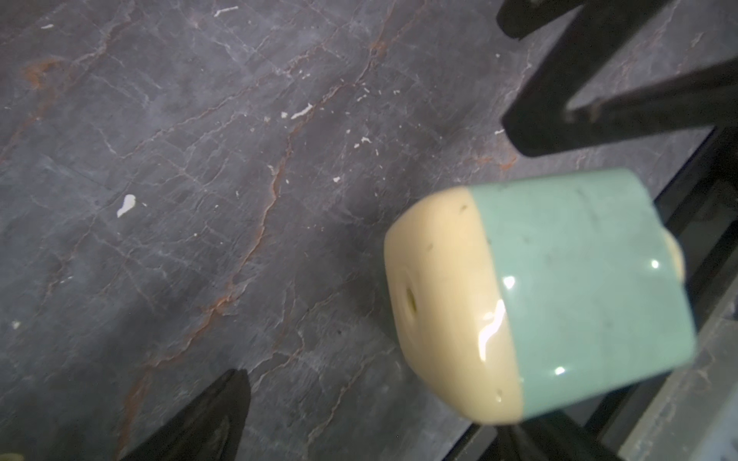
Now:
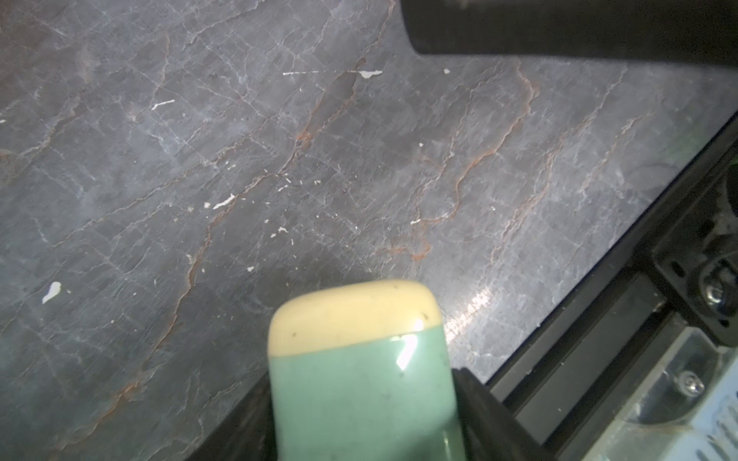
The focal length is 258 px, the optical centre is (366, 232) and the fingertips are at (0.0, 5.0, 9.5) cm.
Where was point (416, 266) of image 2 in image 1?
[504, 175]
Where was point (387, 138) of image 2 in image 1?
[463, 48]
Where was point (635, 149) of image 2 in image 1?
[706, 62]
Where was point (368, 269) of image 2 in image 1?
[456, 178]
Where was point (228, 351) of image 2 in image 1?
[322, 262]
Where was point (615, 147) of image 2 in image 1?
[687, 60]
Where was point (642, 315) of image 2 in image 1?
[725, 221]
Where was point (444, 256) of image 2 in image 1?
[531, 166]
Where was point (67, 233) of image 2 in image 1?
[136, 144]
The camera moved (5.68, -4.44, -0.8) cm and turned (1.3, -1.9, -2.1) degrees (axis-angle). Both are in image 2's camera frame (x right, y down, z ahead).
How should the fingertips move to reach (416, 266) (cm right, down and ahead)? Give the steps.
Same point in image 1: (504, 175)
Lens distortion: small
With the camera's turn undone = (504, 175) rotated by (-1.3, 1.9, 2.1) degrees = (516, 185)
Parallax in x = 516 - 416 = 100 px
Pixels from centre = 516 - 366 = 150 px
Depth = (focal length * move right - pixels from centre * move ahead) / parallax = (258 * 5.68 - 150 * (-0.8)) / 100 = (1465.44 - (-120)) / 100 = 1585.44 / 100 = 15.9 cm
Right of the camera = (x - centre x) * depth / focal length = (416 - 366) * 15.9 / 258 = 3.1 cm
Down from the camera = (y - centre y) * depth / focal length = (266 - 232) * 15.9 / 258 = 2.1 cm
Offset = (right, down, depth) - fingertips = (3.1, 2.1, 15.9) - (0.0, 5.0, 9.5) = (3.1, -2.9, 6.4) cm
Is that point where the fingertips would close? no
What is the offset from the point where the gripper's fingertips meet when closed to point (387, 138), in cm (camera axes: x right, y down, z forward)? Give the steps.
Same point in image 1: (463, 48)
Lens distortion: small
With the camera's turn undone = (463, 48) rotated by (-1.3, 1.9, 2.1) degrees = (478, 58)
Parallax in x = 478 - 387 = 91 px
Pixels from centre = 478 - 366 = 112 px
Depth = (focal length * move right - pixels from centre * move ahead) / parallax = (258 * 5.68 - 112 * (-0.8)) / 91 = (1465.44 - (-89.6)) / 91 = 1555.04 / 91 = 17.1 cm
Right of the camera: about 1.4 cm
Down from the camera: about -5.9 cm
Offset = (right, down, depth) - fingertips = (1.4, -5.9, 17.1) - (0.0, 5.0, 9.5) = (1.4, -10.9, 7.6) cm
Is that point where the fingertips would close? no
